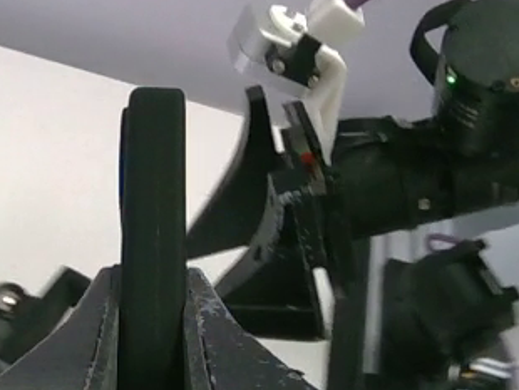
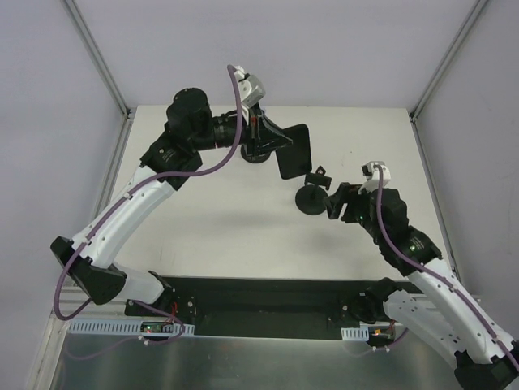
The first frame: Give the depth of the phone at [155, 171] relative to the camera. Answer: 12.5 centimetres
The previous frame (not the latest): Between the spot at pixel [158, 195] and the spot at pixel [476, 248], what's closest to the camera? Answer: The spot at pixel [158, 195]
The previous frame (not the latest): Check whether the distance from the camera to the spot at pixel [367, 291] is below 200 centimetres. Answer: Yes
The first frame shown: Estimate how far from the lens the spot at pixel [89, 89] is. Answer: 77.5 centimetres
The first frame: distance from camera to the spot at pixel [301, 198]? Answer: 31.5 centimetres
